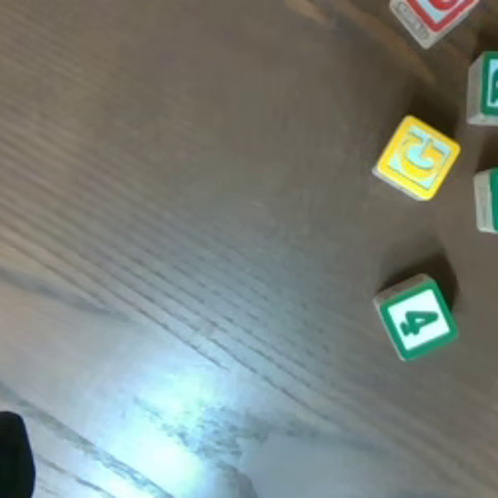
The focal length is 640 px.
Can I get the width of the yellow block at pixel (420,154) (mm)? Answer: 30 millimeters.
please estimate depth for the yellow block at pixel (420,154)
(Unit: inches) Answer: 11.7 inches.
